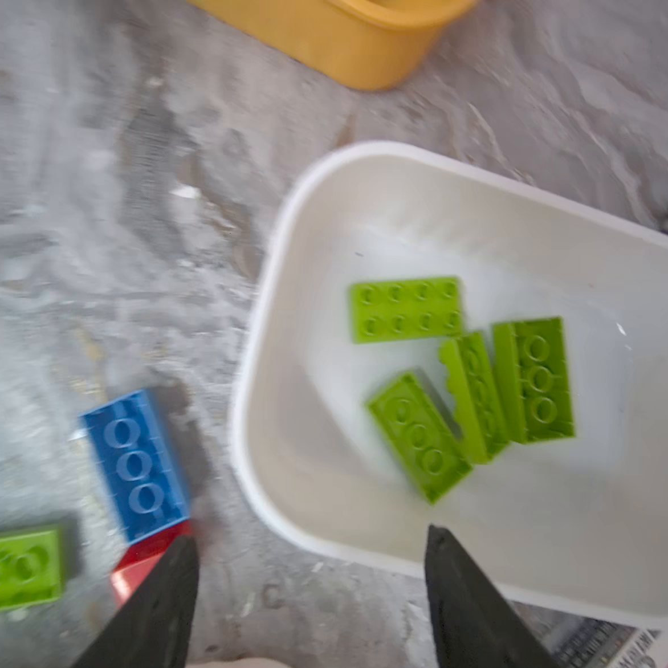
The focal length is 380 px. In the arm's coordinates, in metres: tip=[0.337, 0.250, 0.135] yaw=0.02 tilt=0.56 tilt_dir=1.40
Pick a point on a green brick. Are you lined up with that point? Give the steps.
Green brick: at (418, 433)
Spot straight below the gripper: (282, 472)
Error right in the image ≈ 0.078 m
Error up in the image ≈ 0.008 m
Image right, in the arm's axes = (cos(yaw), sin(yaw)) = (cos(0.02), sin(0.02)) = (1.000, 0.020)
Image up, in the arm's axes = (-sin(yaw), cos(yaw)) = (-0.020, 1.000)
Move = error right × image right + error up × image up = 0.078 × (1.000, 0.020) + 0.008 × (-0.020, 1.000) = (0.078, 0.010) m
Target = tip + move = (0.337, 0.250) + (0.078, 0.010) = (0.415, 0.260) m
Distance to move = √(0.078² + 0.010²) = 0.079 m
Lined up (within 0.02 m)? 0.079 ≥ 0.02, so no
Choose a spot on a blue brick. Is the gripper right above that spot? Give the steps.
Blue brick: at (125, 426)
Spot straight below the gripper: (282, 472)
Error right in the image ≈ -0.076 m
Error up in the image ≈ 0.017 m
Image right, in the arm's axes = (cos(yaw), sin(yaw)) = (cos(0.02), sin(0.02)) = (1.000, 0.020)
Image up, in the arm's axes = (-sin(yaw), cos(yaw)) = (-0.020, 1.000)
Move = error right × image right + error up × image up = -0.076 × (1.000, 0.020) + 0.017 × (-0.020, 1.000) = (-0.076, 0.015) m
Target = tip + move = (0.337, 0.250) + (-0.076, 0.015) = (0.261, 0.265) m
Distance to move = √((-0.076)² + 0.015²) = 0.077 m
Lined up (within 0.02 m)? 0.077 ≥ 0.02, so no
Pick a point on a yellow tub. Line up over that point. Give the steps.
Yellow tub: at (364, 41)
Spot straight below the gripper: (282, 472)
Error right in the image ≈ 0.040 m
Error up in the image ≈ 0.192 m
Image right, in the arm's axes = (cos(yaw), sin(yaw)) = (cos(0.02), sin(0.02)) = (1.000, 0.020)
Image up, in the arm's axes = (-sin(yaw), cos(yaw)) = (-0.020, 1.000)
Move = error right × image right + error up × image up = 0.040 × (1.000, 0.020) + 0.192 × (-0.020, 1.000) = (0.036, 0.193) m
Target = tip + move = (0.337, 0.250) + (0.036, 0.193) = (0.373, 0.443) m
Distance to move = √(0.036² + 0.193²) = 0.196 m
Lined up to begin with (within 0.02 m)? 0.196 ≥ 0.02, so no
